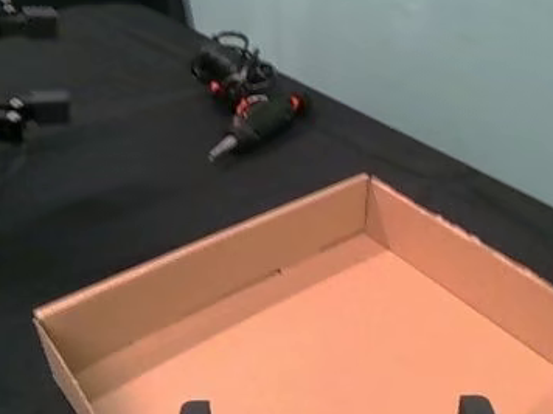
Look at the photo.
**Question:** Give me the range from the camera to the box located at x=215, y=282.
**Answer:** 32.5 cm.

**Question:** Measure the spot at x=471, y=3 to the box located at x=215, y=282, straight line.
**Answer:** 56.4 cm.

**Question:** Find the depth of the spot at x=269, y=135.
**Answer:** 49.3 cm.

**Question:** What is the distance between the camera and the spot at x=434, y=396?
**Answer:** 28.2 cm.

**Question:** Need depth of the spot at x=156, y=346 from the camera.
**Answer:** 30.4 cm.

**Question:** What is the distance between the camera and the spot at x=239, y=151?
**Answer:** 47.1 cm.

